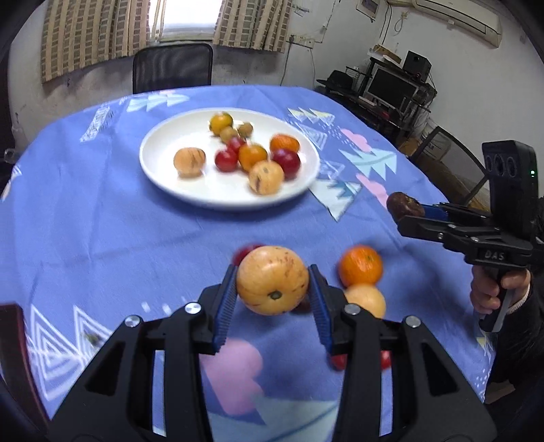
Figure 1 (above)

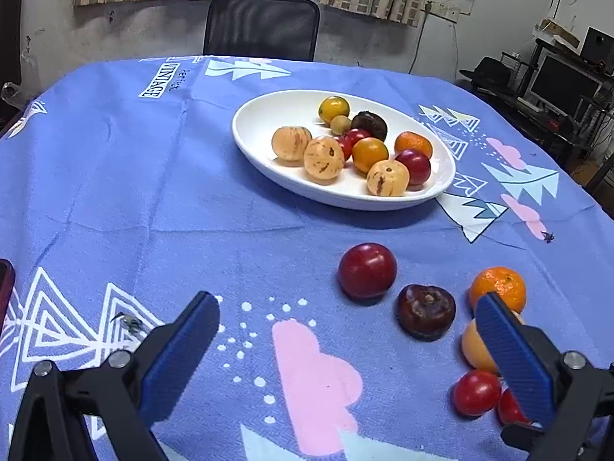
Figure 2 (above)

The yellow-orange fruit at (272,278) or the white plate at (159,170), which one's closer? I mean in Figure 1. Closer: the yellow-orange fruit
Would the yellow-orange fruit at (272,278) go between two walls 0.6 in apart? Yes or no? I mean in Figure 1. no
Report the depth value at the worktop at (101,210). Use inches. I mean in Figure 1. Somewhere near 7.4 in.
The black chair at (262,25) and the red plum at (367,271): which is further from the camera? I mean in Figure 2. The more distant is the black chair.
